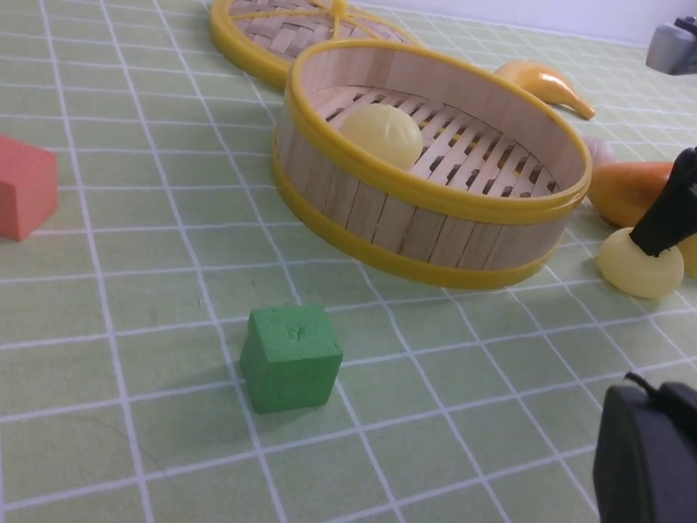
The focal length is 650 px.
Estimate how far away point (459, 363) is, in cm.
35.2
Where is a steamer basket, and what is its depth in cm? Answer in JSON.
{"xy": [455, 224], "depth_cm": 37.4}
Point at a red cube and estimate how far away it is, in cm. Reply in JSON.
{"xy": [3, 169], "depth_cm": 31.1}
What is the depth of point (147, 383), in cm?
28.5
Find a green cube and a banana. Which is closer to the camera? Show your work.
Green cube: pixel (290, 354), depth ≈ 27.8 cm
Banana: pixel (526, 73), depth ≈ 66.2 cm
Depths: 27.8 < 66.2
Closer to the camera: green cube
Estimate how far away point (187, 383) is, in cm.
29.1
